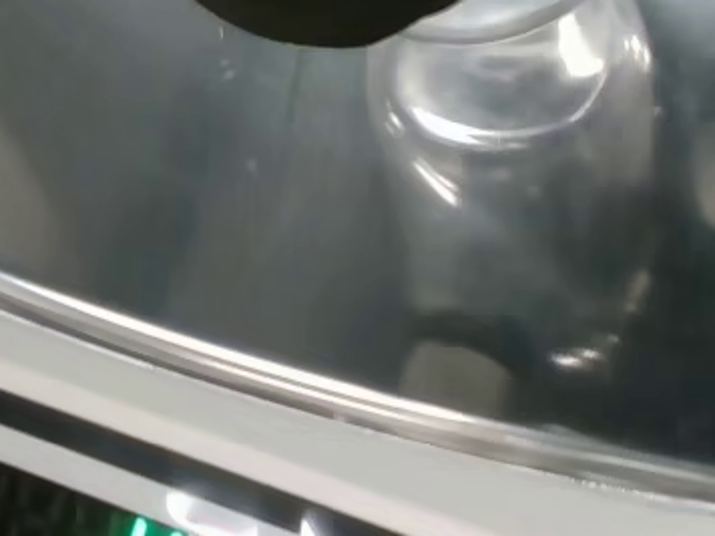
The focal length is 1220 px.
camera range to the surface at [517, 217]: 18.5 centimetres
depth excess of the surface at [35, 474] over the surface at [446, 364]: 3.4 centimetres
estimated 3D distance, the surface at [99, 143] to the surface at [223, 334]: 4.2 centimetres
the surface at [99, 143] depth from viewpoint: 20.4 centimetres
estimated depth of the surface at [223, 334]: 18.6 centimetres
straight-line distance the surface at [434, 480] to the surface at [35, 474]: 7.2 centimetres
